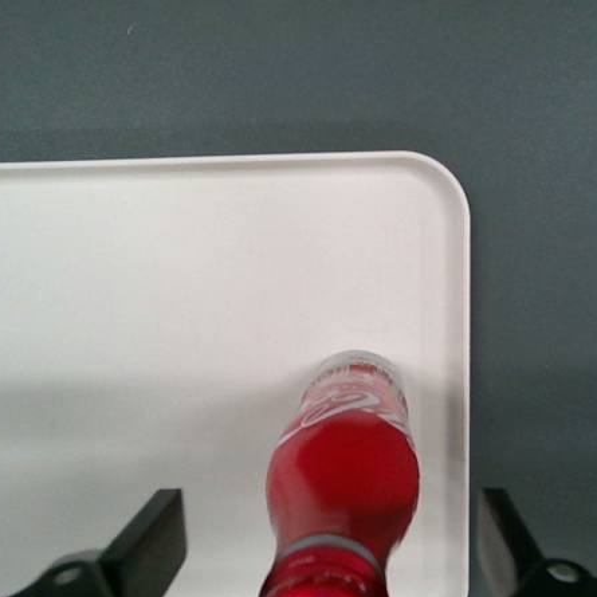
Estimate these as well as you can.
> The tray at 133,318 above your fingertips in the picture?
yes
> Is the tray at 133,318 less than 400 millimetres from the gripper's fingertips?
yes
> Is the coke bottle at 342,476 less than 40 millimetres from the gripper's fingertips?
yes
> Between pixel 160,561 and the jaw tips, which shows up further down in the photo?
pixel 160,561
